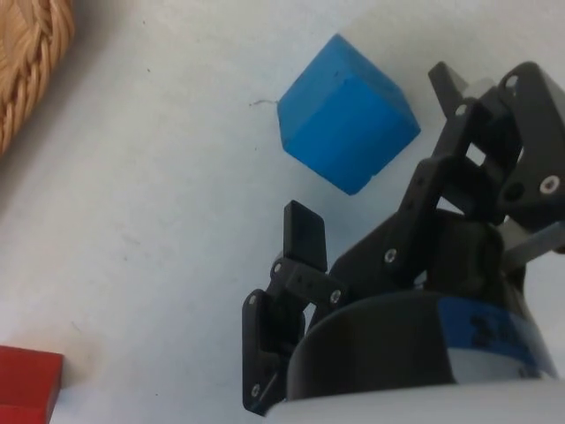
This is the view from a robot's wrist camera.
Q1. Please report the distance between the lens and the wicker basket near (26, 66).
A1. 217 millimeters

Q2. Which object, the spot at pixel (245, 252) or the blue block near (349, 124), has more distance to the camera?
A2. the spot at pixel (245, 252)

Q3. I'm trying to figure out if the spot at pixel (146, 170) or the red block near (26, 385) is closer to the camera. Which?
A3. the spot at pixel (146, 170)

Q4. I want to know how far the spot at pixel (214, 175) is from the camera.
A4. 326 millimeters

